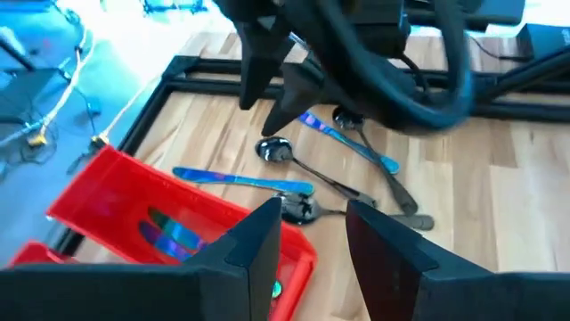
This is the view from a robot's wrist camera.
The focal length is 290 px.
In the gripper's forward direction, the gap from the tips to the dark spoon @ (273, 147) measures 12.8 inches.
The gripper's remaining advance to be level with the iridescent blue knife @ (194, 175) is 12.5 inches.
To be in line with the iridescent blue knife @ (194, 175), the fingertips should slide 6.2 inches left.
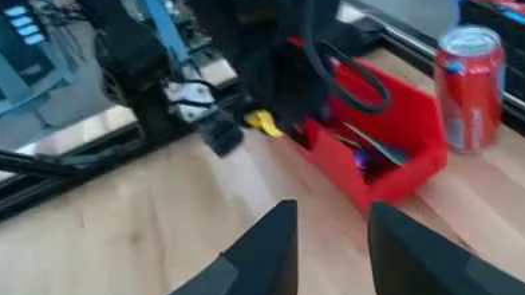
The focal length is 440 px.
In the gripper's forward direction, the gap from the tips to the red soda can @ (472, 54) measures 12.5 inches.
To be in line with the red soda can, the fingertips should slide 6.1 inches right.
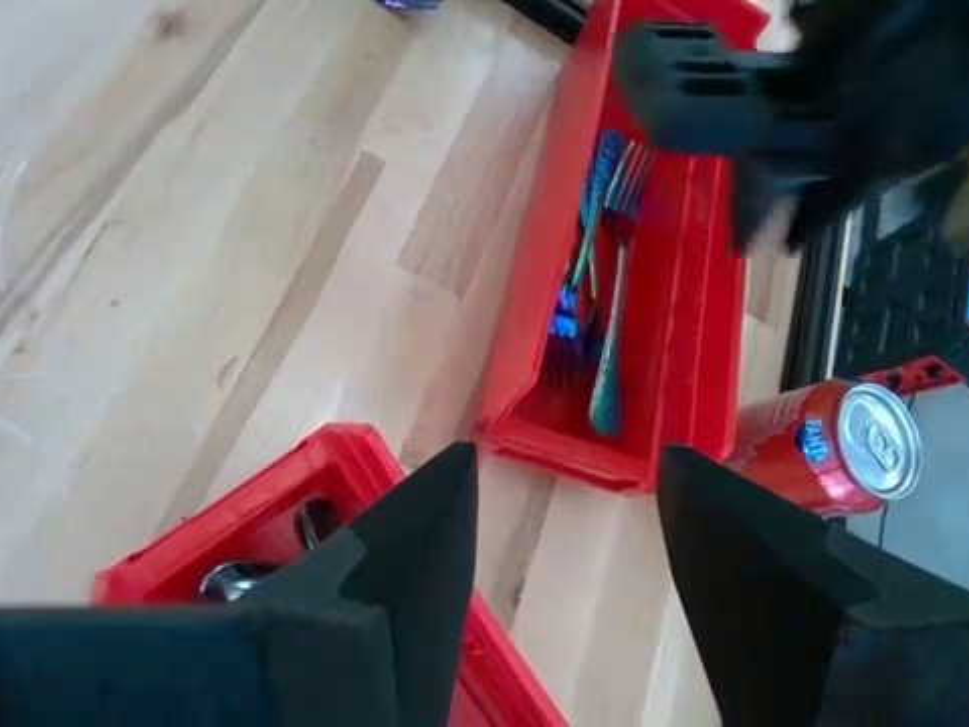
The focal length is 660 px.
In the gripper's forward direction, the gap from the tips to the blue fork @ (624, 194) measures 14.0 inches.
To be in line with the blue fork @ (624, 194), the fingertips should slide 2.5 inches right.
